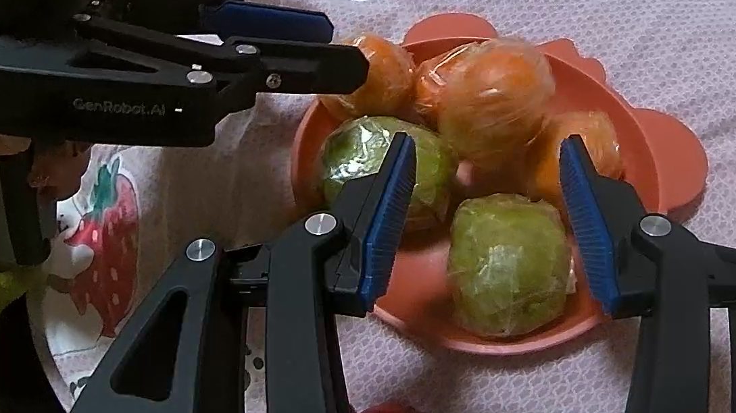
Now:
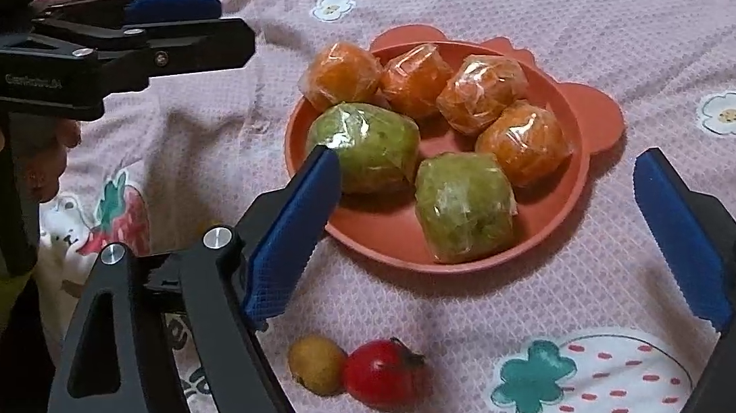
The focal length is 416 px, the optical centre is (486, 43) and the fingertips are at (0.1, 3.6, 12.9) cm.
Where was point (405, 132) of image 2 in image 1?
[441, 160]
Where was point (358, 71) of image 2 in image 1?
[387, 75]
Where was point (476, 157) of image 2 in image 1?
[530, 209]
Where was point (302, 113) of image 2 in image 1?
[315, 120]
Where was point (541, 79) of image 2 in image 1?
[612, 100]
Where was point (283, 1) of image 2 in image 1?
out of view
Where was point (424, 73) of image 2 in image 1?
[467, 84]
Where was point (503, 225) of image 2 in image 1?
[554, 304]
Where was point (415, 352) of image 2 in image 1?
out of view
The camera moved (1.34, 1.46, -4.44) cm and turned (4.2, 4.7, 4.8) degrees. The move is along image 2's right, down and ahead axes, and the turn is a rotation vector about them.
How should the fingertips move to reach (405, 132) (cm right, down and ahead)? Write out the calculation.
In image 1: (441, 160)
Lens distortion: small
Corrected for the turn = (441, 160) rotated by (-4.2, -4.7, -4.8) degrees = (416, 200)
Shift in y = 200 - 132 = 68 px
Pixels from centre = 200 - 43 = 157 px
Depth = (focal length * move down - pixels from centre * move ahead) / shift = (416 * 1.46 - 157 * (-4.44)) / 68 = (607.36 - (-697.08)) / 68 = 1304.44 / 68 = 19.2 cm
Right of the camera = (x - centre x) * depth / focal length = (405 - 486) * 19.2 / 416 = -3.7 cm
Down from the camera = (y - centre y) * depth / focal length = (132 - 43) * 19.2 / 416 = 4.1 cm
From the fingertips = (right, down, depth) - fingertips = (-3.7, 4.1, 19.2) - (0.1, 3.6, 12.9) = (-3.8, 0.5, 6.3) cm
Between the fingers? no
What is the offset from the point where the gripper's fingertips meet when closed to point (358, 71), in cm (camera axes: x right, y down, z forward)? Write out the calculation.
In image 1: (387, 75)
Lens distortion: small
Corrected for the turn = (387, 75) rotated by (-4.2, -4.7, -4.8) degrees = (354, 117)
Shift in y = 117 - 71 = 46 px
Pixels from centre = 117 - 43 = 74 px
Depth = (focal length * move down - pixels from centre * move ahead) / shift = (416 * 1.46 - 74 * (-4.44)) / 46 = (607.36 - (-328.56)) / 46 = 935.92 / 46 = 20.3 cm
Right of the camera ~ -6.5 cm
Down from the camera ~ 1.4 cm
From the fingertips = (right, down, depth) - fingertips = (-6.5, 1.4, 20.3) - (0.1, 3.6, 12.9) = (-6.6, -2.2, 7.4) cm
Between the fingers? no
